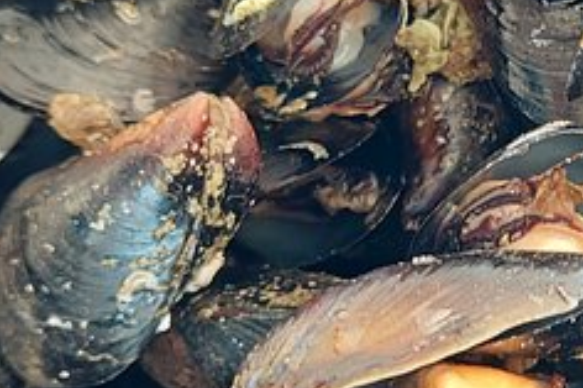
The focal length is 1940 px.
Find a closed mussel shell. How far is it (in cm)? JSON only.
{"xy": [117, 240], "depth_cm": 28.0}
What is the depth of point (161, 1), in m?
0.305
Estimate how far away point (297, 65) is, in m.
0.294
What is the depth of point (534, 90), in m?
0.291
